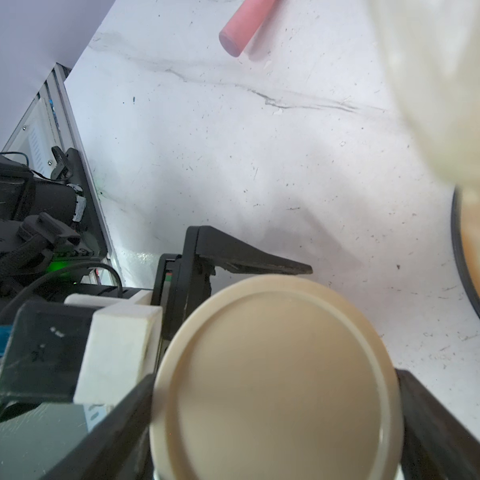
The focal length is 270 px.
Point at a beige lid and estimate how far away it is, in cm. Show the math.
Pixel: (277, 401)
Endpoints: (157, 377), (396, 377)
Span in the image = 396 - 157 = 239 px
True span ≈ 7.6 cm
Depth = focal length × true span / span in the image = 270 × 7.6 / 239 = 8.6 cm
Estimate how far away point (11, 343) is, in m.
0.099
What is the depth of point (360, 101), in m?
0.227
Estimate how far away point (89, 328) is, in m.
0.100
